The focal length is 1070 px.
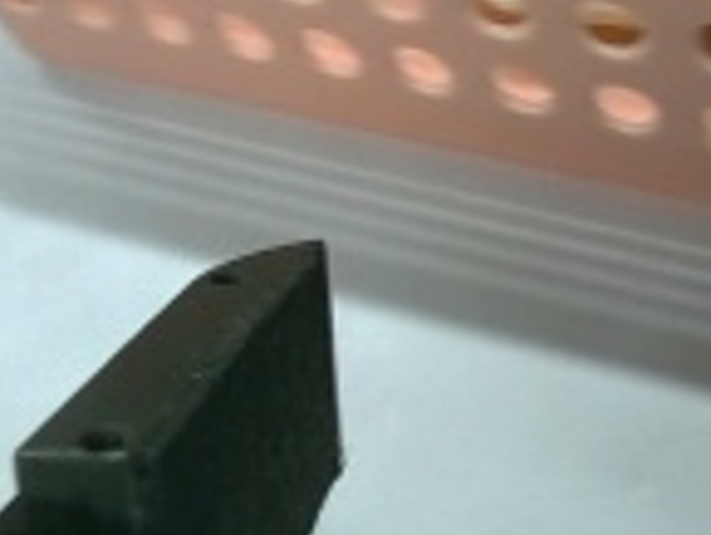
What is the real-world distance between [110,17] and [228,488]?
11.6cm

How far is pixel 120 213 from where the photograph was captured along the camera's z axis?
18.4 cm

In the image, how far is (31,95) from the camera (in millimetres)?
205

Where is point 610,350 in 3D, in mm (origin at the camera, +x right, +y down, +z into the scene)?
(35, 12, 143)

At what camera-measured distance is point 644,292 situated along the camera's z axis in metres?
0.146

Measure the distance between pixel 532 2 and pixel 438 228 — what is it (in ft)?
0.152

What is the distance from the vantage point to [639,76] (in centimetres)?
12.7

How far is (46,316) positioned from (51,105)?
4.4cm

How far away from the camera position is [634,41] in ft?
0.415

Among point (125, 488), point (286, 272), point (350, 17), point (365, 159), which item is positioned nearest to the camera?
point (125, 488)

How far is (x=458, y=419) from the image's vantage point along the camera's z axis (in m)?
0.145

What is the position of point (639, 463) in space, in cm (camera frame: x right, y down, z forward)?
(3.6, 2.5, 13.3)

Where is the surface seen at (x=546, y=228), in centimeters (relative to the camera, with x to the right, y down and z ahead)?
(2.8, -0.6, 15.6)

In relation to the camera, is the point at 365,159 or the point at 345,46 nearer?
the point at 345,46

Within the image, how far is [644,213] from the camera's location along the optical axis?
0.152 meters

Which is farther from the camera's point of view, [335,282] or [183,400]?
[335,282]

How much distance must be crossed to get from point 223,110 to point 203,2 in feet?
0.099

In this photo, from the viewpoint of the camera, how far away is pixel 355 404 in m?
0.151

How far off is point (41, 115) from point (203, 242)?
0.046m

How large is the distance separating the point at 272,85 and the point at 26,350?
0.176 ft

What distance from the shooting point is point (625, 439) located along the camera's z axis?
5.33 inches

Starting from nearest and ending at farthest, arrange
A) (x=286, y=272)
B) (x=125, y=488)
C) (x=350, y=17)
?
(x=125, y=488)
(x=286, y=272)
(x=350, y=17)

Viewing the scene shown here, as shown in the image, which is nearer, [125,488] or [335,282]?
[125,488]
